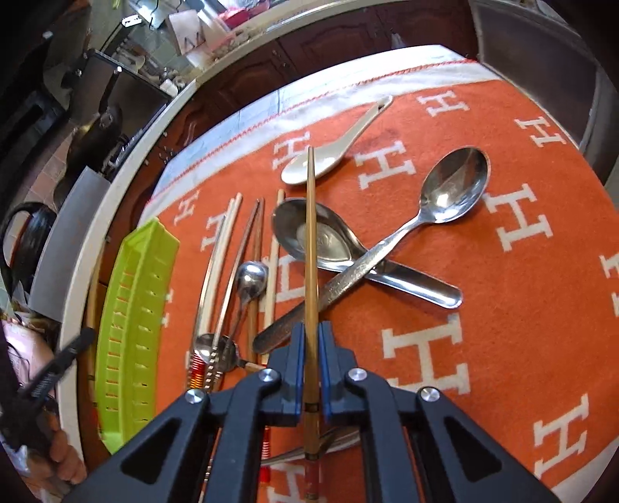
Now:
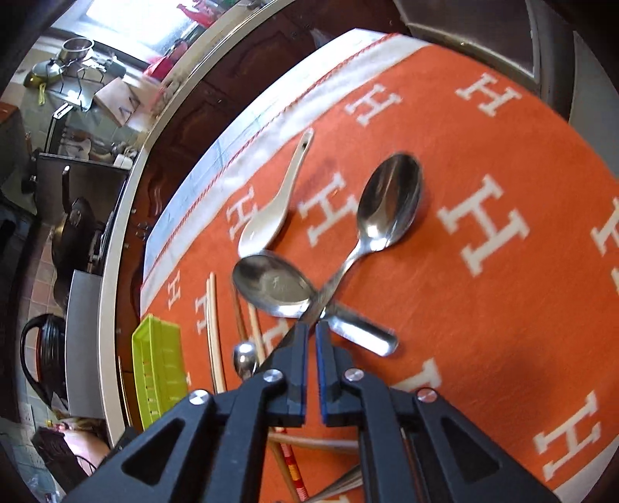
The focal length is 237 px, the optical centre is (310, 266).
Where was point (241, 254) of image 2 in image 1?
[282, 181]
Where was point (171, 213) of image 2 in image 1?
[205, 143]
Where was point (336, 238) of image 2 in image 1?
[387, 188]
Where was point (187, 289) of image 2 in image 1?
[202, 208]
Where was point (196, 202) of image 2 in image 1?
[240, 134]
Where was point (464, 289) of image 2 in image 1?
[494, 259]
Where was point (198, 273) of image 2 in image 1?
[222, 194]
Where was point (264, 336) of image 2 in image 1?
[281, 259]
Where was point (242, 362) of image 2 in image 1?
[246, 281]
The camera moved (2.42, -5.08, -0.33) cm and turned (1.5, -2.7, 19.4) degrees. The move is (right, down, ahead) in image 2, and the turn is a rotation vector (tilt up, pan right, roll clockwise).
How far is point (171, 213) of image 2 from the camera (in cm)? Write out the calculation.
Match in image 1: (205, 143)
Lens distortion: too large to triangulate
Estimated depth ≈ 42.2 cm
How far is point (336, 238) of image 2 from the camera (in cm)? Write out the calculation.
Match in image 1: (387, 188)
Lens distortion: too large to triangulate
Estimated depth ≈ 16.5 cm
